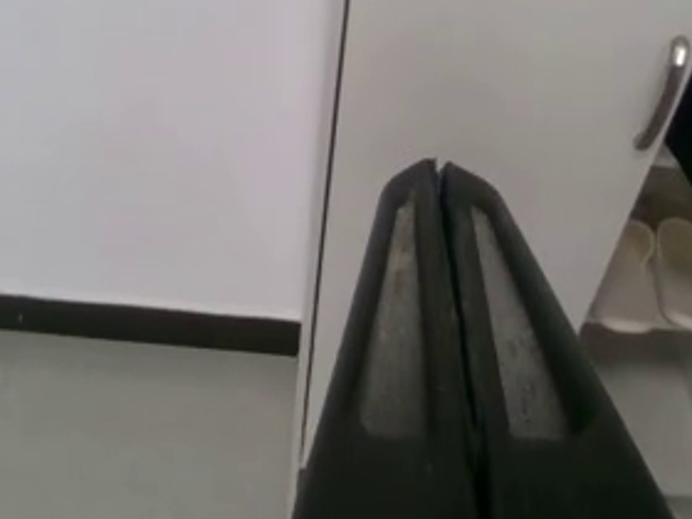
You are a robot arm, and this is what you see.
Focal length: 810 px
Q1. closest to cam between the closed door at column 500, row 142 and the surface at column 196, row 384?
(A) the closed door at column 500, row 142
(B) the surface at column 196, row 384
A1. (A)

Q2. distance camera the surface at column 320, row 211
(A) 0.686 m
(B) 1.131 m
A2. (A)

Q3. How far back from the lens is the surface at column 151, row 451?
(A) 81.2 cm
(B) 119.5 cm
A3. (B)

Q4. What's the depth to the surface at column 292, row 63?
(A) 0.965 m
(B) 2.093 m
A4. (A)

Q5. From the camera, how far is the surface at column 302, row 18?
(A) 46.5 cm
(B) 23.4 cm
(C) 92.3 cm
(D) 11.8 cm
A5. (C)

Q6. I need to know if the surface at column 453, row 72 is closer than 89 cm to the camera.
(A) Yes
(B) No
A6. (A)

